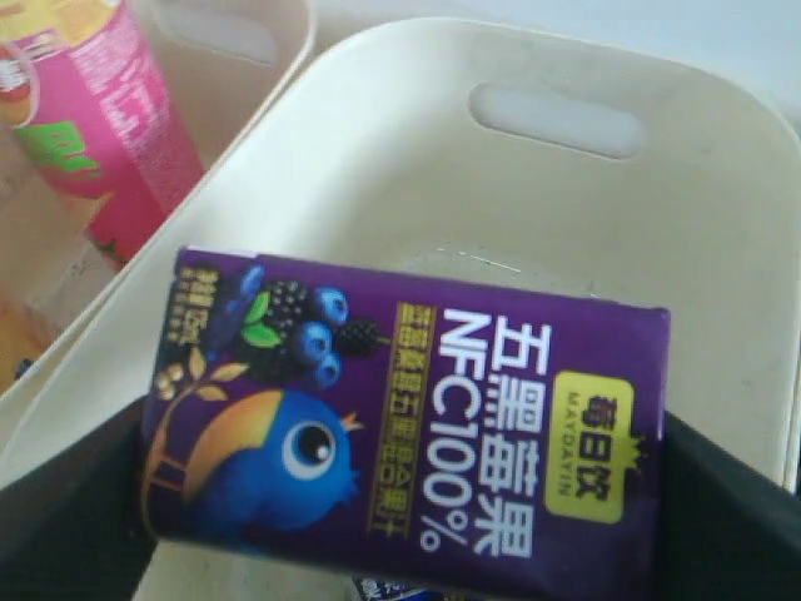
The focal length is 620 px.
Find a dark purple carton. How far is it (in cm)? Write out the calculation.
Pixel: (443, 435)
Opposite edges: (149, 395), (658, 463)
Span in pixels = √((658 − 149)² + (463 − 395)²) = 514 px
Real span ≈ 7.2 cm
Distance from the camera = focal length × real span ÷ span in pixels = 620 × 7.2 ÷ 514 = 8.7 cm
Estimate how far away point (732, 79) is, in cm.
21.6
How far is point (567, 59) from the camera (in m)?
0.239
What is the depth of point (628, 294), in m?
0.311
